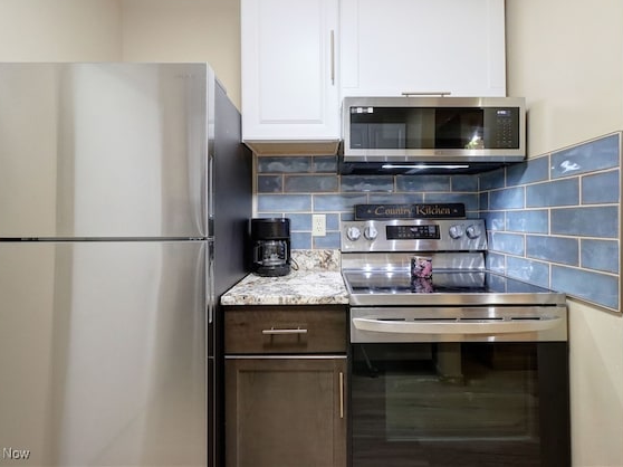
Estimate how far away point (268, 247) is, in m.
1.677
